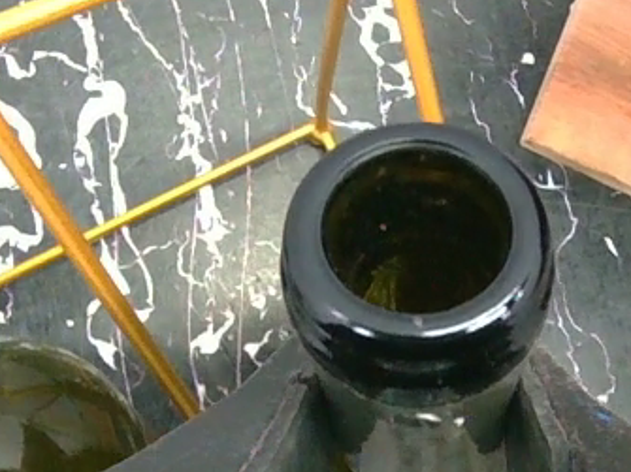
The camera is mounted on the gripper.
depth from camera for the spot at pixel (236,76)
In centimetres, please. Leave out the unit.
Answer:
36.5
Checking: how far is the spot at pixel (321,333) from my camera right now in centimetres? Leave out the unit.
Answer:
9.2
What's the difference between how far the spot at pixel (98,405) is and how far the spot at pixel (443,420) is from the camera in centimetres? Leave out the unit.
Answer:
9.6
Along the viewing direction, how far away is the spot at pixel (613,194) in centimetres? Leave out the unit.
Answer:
36.5
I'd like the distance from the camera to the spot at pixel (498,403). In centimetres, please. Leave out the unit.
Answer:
10.5
